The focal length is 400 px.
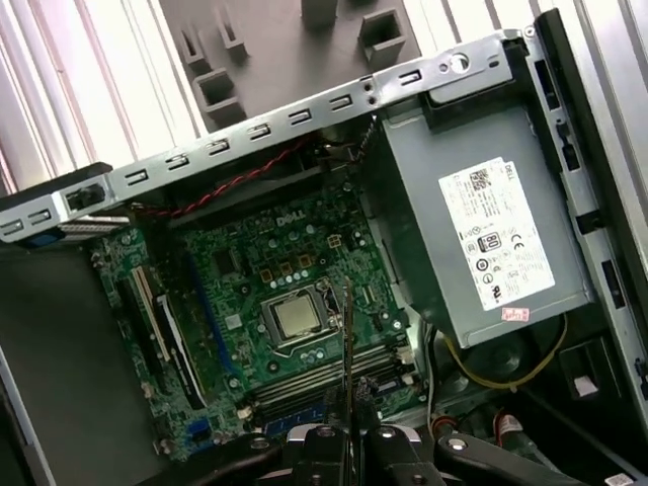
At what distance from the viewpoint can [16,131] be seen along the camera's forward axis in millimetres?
365

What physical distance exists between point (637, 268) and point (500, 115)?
0.107 m

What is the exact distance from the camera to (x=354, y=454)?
117 millimetres

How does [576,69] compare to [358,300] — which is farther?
[358,300]

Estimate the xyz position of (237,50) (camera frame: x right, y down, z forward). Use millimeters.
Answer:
(-76, -172, 347)

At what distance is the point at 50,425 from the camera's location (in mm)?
242

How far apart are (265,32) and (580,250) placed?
1.023 ft

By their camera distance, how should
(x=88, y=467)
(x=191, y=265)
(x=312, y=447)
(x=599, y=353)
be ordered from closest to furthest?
(x=312, y=447) < (x=599, y=353) < (x=88, y=467) < (x=191, y=265)

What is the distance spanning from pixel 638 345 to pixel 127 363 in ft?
1.234

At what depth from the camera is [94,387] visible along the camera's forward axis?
0.992ft

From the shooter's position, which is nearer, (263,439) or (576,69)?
(263,439)

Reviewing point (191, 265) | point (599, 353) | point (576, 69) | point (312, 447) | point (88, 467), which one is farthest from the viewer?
point (191, 265)

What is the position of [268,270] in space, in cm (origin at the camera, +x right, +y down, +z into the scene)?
(-4.9, 2.1, 35.4)

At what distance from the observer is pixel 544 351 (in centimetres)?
35.3

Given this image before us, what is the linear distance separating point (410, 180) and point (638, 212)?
0.299 m

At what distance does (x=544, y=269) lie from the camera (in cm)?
22.1

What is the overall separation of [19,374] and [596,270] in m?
0.330

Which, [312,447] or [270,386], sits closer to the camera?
[312,447]

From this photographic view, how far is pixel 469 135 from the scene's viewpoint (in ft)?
0.714

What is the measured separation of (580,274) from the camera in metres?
0.221

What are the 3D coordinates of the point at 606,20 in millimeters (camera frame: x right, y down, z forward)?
(264, -211, 370)

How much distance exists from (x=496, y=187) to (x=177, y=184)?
0.174 meters

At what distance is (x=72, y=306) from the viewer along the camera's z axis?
12.26 inches
